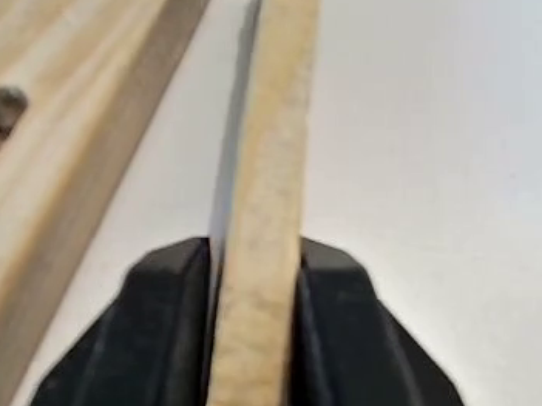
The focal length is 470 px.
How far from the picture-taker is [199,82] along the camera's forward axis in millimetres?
117

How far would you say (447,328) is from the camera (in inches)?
3.45

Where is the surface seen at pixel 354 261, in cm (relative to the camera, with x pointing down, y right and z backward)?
(1.0, 1.4, -8.0)

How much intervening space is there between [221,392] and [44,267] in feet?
0.125

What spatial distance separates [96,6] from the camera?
9.9 centimetres

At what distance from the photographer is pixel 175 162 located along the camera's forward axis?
105mm

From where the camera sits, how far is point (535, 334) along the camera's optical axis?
0.091 metres

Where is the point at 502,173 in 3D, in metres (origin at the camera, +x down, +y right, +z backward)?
(-0.006, 0.050, -0.107)

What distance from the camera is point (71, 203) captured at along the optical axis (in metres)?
0.082

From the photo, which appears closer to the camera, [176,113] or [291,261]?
[291,261]

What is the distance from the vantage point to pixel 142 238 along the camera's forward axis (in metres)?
0.096

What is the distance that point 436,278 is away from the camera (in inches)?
3.69

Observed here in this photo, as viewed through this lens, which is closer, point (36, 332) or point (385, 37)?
point (36, 332)

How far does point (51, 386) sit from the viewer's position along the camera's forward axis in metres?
0.060

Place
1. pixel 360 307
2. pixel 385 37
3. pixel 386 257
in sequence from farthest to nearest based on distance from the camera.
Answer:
pixel 385 37
pixel 386 257
pixel 360 307

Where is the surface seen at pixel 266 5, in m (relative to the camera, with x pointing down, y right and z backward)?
(-0.044, -0.001, -0.108)

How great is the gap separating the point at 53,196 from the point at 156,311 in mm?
28

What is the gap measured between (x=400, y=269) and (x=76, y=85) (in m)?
0.071

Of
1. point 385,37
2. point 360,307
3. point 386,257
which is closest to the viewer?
point 360,307

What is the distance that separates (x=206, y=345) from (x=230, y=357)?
12 mm

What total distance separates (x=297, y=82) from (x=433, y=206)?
0.038 metres

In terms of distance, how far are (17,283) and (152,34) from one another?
5.7 cm

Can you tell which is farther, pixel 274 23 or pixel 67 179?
pixel 274 23
